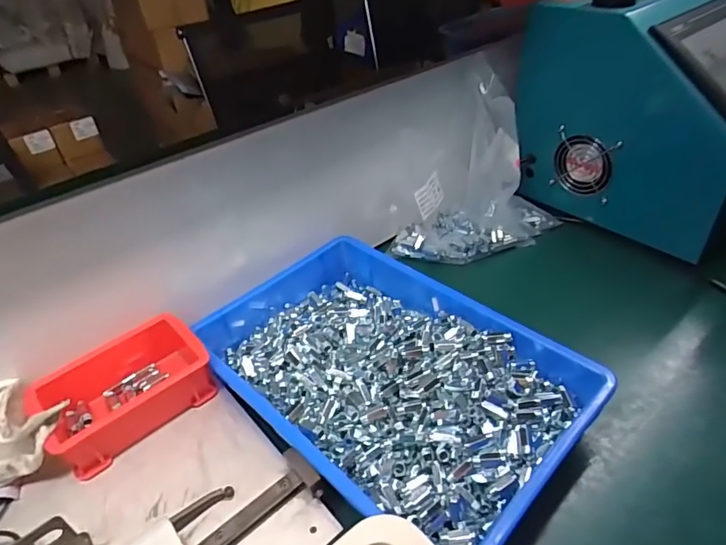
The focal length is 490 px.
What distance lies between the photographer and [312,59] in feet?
6.005

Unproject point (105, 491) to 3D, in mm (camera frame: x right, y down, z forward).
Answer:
(-225, 192, 429)

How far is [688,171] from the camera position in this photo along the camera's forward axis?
59.3cm

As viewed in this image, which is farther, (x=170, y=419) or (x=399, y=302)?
(x=399, y=302)

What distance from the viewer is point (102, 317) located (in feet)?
1.790

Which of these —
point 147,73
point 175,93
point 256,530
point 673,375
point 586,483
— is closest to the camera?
point 256,530

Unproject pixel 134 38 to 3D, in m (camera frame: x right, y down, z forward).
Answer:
(-1.060, -1.084, 2.274)

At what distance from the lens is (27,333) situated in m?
0.495

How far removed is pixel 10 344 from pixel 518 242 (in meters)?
0.619

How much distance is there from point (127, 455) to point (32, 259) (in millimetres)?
214

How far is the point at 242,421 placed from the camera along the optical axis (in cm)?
47.4

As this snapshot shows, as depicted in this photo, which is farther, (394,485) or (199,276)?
(199,276)

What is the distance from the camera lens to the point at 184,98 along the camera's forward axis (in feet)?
6.776

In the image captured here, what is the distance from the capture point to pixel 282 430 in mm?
434

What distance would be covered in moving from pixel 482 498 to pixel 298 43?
238.2 centimetres

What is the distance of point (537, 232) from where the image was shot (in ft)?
2.334

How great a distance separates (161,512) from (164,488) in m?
0.021

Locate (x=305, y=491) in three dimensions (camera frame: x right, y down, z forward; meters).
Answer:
(-0.048, 0.184, 0.414)

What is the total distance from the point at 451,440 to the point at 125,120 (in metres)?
2.365

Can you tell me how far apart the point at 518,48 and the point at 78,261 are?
613 mm

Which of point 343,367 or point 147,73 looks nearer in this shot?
point 343,367

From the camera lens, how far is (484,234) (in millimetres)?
700

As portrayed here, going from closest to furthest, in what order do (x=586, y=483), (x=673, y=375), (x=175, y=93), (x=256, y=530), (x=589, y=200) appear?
(x=256, y=530) → (x=586, y=483) → (x=673, y=375) → (x=589, y=200) → (x=175, y=93)
